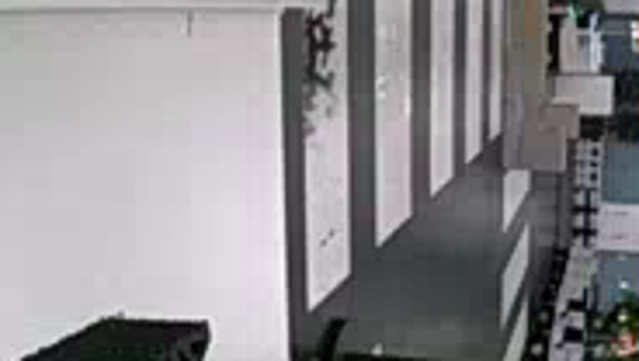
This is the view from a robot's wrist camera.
The surface at column 57, row 105 and the surface at column 352, row 338: which one is nearer to the camera?
The surface at column 57, row 105

Looking at this photo, what's the depth of the surface at column 470, row 112? Roughly is fine. Spell it out.
Five hundred fifteen centimetres

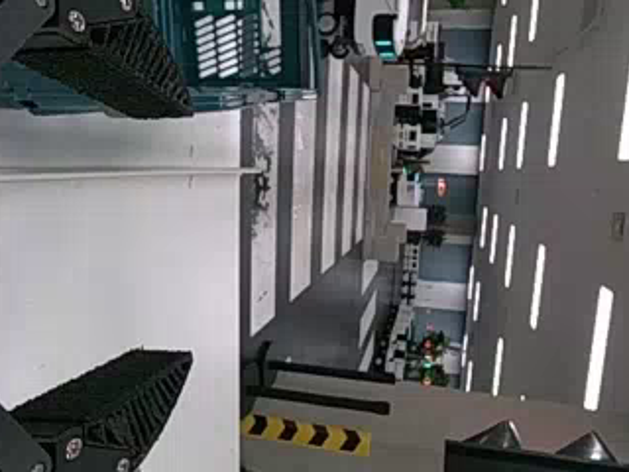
The surface at column 274, row 246 and the surface at column 584, row 313: which one is nearer to the camera?
The surface at column 274, row 246

Looking at this photo, what's the depth of the surface at column 262, row 254? Roughly is fine. Spell it out.
Two hundred seventy-seven centimetres

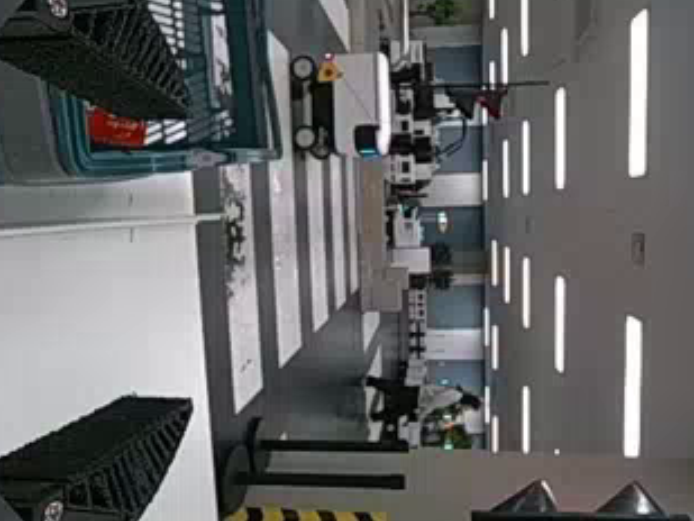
The surface at column 84, row 209 and the surface at column 322, row 106: which one is nearer to the camera?
The surface at column 84, row 209

Looking at this photo, what's the depth of the surface at column 322, row 501? Roughly is fine. Spell it out.
Two hundred sixty centimetres

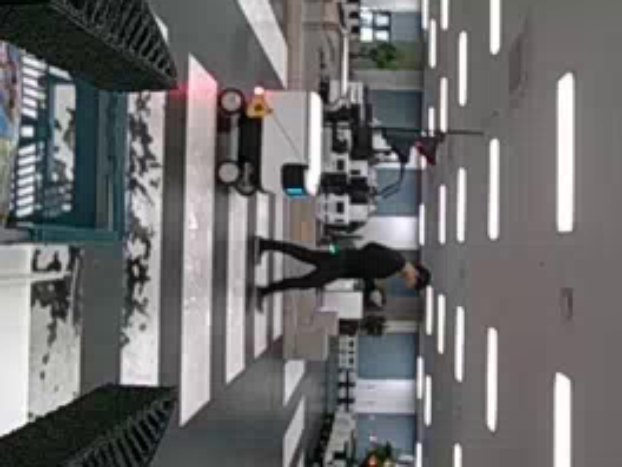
The surface at column 429, row 97 and the surface at column 503, row 201: which one is nearer to the camera?
The surface at column 503, row 201

Looking at this photo, what's the depth of the surface at column 295, row 347? Roughly is fine. Spell it out.
Six hundred seventy-five centimetres

